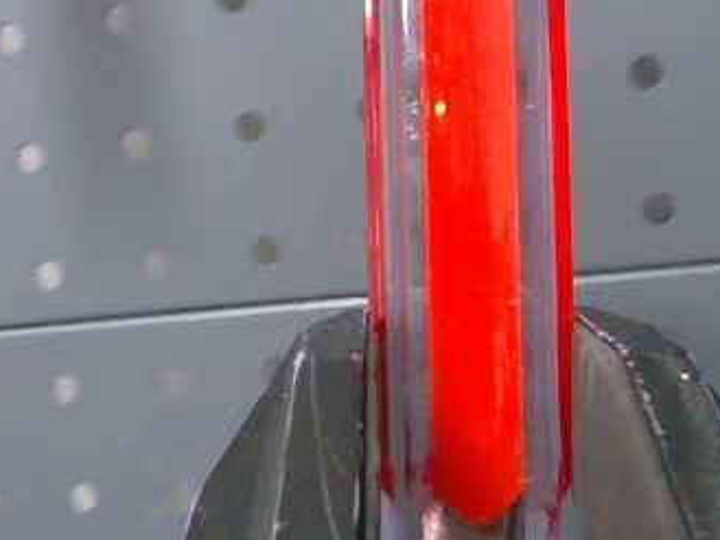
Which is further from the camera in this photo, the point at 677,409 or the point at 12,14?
the point at 12,14

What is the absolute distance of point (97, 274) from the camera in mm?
178

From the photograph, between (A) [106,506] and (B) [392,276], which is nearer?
(B) [392,276]

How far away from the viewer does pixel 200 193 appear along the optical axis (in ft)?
0.56

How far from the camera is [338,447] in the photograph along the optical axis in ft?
0.24

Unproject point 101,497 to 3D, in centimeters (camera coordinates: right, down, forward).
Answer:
(-5.5, 4.9, 18.5)

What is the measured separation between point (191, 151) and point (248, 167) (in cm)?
1.2

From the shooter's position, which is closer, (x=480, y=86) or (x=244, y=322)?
(x=480, y=86)

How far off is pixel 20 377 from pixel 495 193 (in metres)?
0.13

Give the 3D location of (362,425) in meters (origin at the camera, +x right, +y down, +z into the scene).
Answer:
(0.000, 0.014, 0.079)

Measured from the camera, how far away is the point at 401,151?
9.6 cm

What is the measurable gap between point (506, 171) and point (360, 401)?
1.18 inches

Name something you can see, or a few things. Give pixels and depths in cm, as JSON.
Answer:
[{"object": "red-handled screwdriver", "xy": [469, 315], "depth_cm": 9.3}]

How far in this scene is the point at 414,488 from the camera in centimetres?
9.7

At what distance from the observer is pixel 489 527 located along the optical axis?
0.312 ft

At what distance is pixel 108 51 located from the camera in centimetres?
17.1

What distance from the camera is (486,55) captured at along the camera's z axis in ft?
0.30

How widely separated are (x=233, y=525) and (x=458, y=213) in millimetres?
42
